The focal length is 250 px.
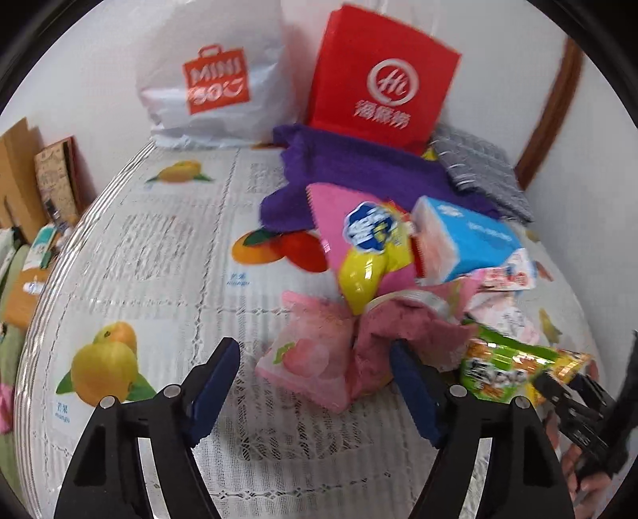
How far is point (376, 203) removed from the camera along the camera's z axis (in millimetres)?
164

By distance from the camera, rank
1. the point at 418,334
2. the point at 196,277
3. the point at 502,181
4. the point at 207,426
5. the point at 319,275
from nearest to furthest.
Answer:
the point at 207,426, the point at 418,334, the point at 196,277, the point at 319,275, the point at 502,181

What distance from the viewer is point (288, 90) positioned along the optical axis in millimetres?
286

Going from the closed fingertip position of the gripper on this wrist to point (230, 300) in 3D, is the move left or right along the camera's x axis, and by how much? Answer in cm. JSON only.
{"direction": "left", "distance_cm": 5.9}

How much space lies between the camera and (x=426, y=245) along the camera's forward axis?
0.683ft

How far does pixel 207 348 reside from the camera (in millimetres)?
140

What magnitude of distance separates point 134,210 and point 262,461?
0.253 metres

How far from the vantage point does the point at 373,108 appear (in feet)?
1.064

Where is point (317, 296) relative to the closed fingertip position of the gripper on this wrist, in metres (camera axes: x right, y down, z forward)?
(0.003, -0.020, 0.054)

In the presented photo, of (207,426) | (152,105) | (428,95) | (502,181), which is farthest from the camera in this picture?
(502,181)

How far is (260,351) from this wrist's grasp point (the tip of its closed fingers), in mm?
41

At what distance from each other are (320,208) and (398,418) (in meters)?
0.154

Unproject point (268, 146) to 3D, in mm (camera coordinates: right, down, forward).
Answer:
(-71, -204, 341)

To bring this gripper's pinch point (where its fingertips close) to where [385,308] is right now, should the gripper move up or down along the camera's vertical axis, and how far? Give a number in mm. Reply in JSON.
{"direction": "up", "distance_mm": 19}

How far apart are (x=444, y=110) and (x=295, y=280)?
0.553m

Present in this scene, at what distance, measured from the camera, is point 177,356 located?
131 mm

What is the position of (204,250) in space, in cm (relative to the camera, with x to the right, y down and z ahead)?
(-9.2, -2.2, 18.9)

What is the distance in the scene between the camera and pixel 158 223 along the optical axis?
0.641 ft

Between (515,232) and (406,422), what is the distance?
0.503 metres

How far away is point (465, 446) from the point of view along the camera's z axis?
44 millimetres

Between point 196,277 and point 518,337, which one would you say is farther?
point 196,277

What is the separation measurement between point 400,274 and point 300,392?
0.320 ft

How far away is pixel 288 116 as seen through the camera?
12.80 inches

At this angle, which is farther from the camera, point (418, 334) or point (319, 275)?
point (319, 275)

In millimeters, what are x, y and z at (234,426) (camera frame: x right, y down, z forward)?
(-45, 84, 114)

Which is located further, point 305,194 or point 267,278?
point 305,194
